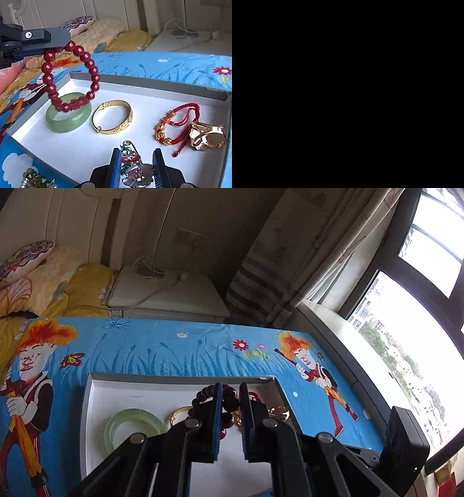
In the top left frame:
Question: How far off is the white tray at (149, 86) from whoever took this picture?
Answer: approx. 25.7 cm

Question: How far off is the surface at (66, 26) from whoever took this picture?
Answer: approx. 96.7 cm

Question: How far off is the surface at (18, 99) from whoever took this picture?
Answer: approx. 38.5 cm

